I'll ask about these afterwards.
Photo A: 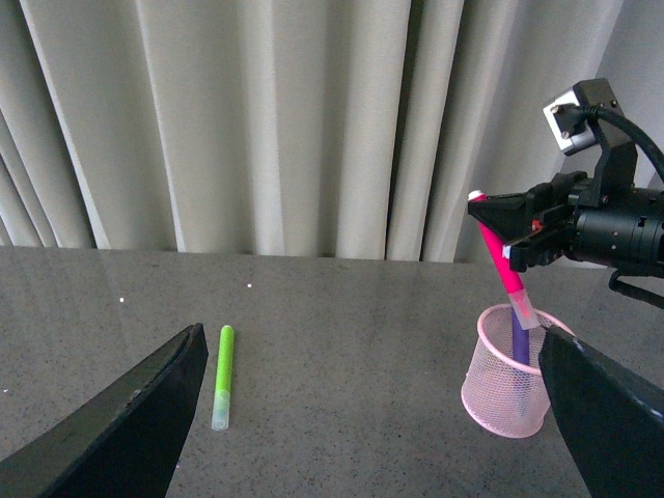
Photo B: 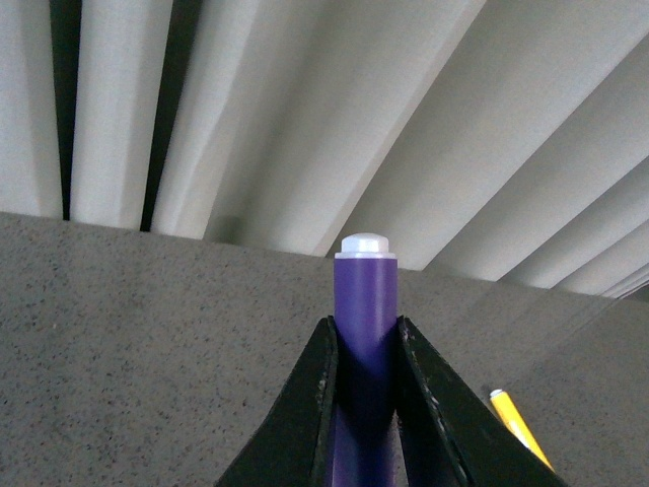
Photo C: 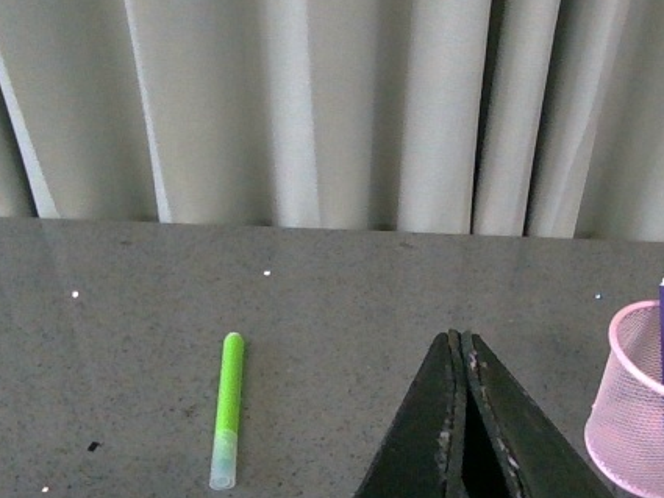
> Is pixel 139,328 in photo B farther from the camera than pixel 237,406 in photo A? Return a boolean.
false
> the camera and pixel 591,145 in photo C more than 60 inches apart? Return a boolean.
false
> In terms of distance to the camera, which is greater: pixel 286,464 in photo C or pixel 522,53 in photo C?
pixel 522,53 in photo C
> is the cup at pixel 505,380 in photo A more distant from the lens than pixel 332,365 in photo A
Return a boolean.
false
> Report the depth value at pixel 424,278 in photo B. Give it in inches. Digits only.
19.0
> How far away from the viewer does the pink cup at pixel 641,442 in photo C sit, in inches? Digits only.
14.3
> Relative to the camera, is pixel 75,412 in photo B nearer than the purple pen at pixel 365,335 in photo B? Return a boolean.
false
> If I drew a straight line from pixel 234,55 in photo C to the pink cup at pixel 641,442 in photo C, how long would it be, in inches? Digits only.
18.7
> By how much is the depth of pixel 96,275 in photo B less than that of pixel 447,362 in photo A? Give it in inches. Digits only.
7.2
